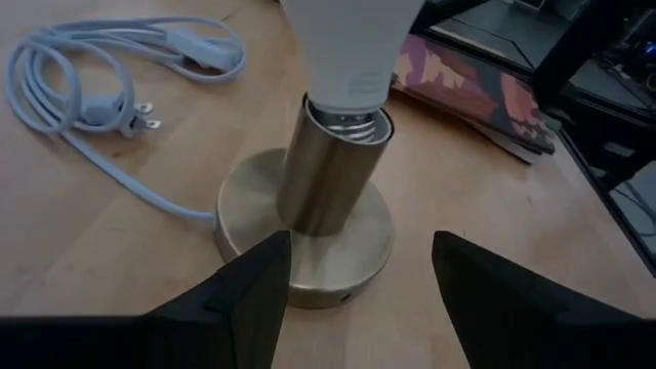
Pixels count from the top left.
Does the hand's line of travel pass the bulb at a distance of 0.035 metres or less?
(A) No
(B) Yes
(A) No
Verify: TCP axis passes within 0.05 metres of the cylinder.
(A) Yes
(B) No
(A) Yes
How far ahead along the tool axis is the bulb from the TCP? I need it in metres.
0.018 metres
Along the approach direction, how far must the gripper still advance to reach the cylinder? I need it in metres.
0.030 metres
